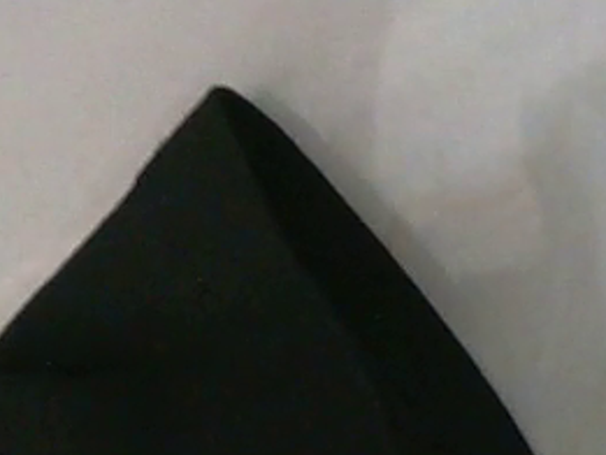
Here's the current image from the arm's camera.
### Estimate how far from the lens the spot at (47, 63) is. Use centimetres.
17.0 centimetres

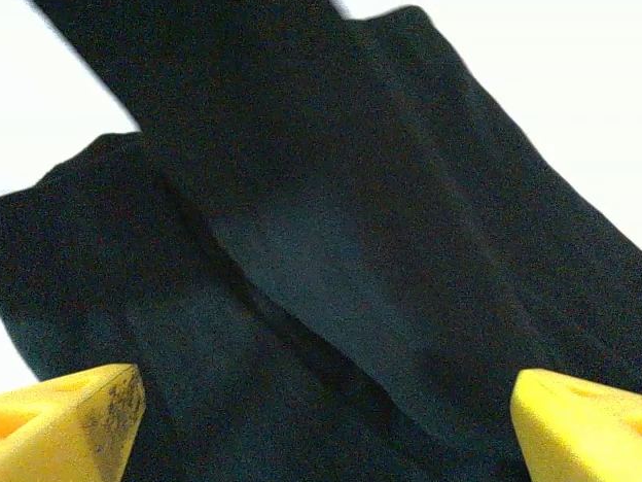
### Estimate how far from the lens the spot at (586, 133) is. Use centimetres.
25.2 centimetres

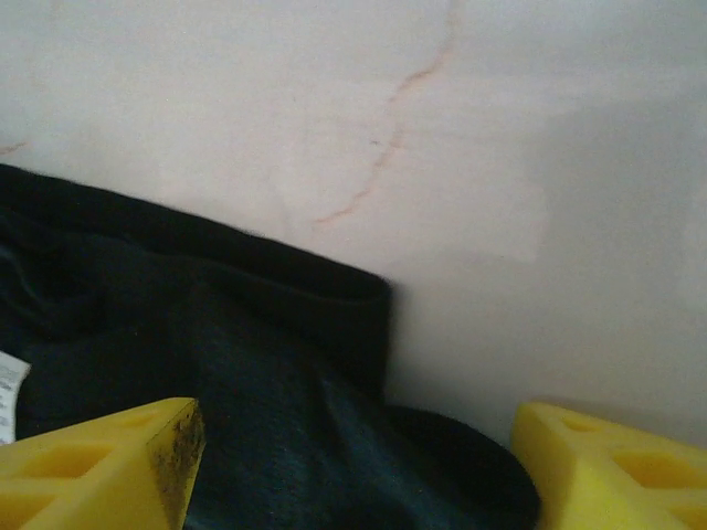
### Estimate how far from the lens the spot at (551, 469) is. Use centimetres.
7.7 centimetres

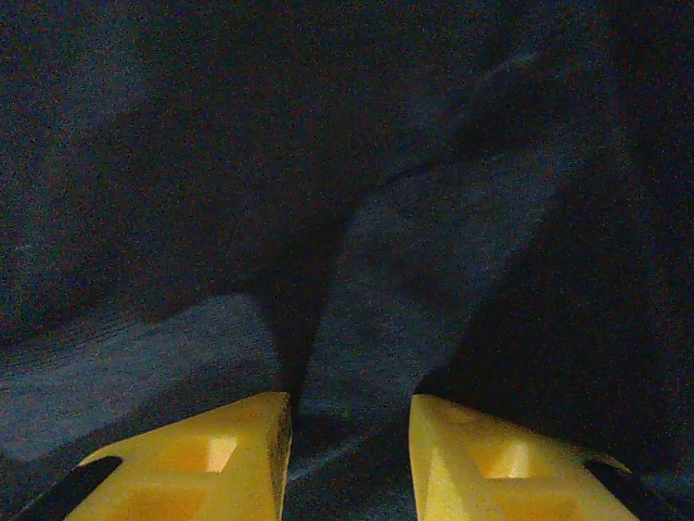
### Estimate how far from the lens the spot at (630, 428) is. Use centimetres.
7.8 centimetres

